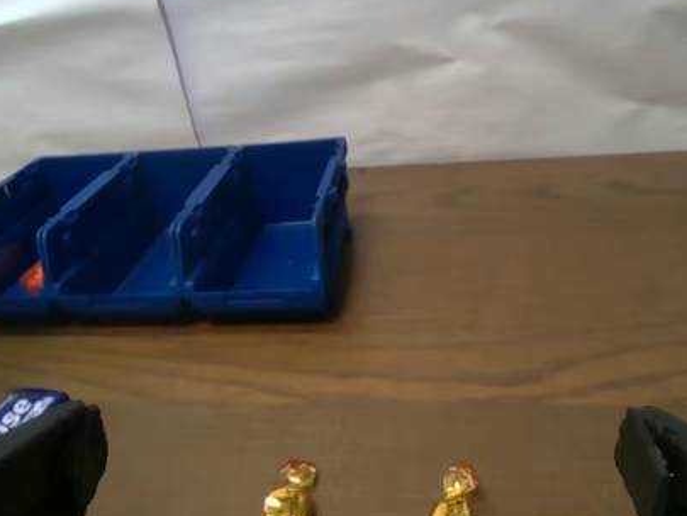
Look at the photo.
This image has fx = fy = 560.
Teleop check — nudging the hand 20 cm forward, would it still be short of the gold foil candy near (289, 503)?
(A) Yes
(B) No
B

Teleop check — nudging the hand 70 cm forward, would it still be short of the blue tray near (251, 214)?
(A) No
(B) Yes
A

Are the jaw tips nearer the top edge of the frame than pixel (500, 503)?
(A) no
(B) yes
B

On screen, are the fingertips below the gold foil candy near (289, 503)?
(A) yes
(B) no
B

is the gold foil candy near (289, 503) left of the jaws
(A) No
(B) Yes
B

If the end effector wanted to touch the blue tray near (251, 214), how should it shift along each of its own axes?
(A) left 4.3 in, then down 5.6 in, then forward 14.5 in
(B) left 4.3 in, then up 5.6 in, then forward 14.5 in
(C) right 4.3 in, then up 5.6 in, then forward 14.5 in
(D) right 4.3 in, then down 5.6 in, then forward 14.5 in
A

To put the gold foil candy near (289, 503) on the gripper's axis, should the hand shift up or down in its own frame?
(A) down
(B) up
A

